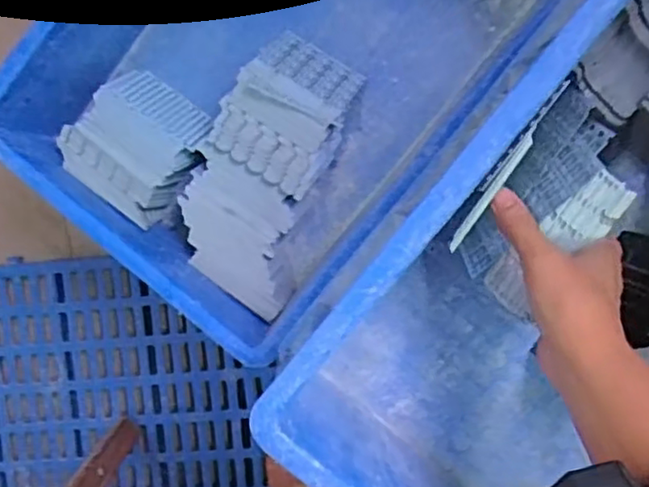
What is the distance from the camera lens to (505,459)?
56.4cm

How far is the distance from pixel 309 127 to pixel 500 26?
0.236m

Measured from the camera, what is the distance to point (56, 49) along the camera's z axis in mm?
562

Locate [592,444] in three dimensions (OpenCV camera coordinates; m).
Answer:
(0.145, 0.110, 0.363)

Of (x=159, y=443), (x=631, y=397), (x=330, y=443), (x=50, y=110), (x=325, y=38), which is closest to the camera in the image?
(x=631, y=397)

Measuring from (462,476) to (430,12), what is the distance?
0.461 meters

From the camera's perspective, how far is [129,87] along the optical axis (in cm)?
66.5

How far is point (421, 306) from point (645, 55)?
245 mm

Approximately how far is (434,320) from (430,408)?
75 mm

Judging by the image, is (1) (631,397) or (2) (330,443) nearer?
(1) (631,397)

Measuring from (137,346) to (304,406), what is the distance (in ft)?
1.581

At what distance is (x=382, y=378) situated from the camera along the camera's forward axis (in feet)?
1.828

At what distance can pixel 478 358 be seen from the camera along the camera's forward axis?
1.828 feet

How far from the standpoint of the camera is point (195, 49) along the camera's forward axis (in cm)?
70.3

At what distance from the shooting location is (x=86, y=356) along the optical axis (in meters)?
0.874

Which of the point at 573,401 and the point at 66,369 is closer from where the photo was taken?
the point at 573,401

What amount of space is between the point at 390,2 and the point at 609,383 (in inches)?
18.79

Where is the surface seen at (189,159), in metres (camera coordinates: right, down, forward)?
(-0.139, -0.087, 0.660)

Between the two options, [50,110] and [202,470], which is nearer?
[50,110]

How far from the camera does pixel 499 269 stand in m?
0.469

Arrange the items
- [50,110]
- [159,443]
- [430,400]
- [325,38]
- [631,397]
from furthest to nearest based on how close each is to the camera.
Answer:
[159,443]
[325,38]
[50,110]
[430,400]
[631,397]

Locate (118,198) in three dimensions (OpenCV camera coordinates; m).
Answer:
(-0.204, -0.044, 0.631)

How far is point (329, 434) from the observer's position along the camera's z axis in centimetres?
43.7
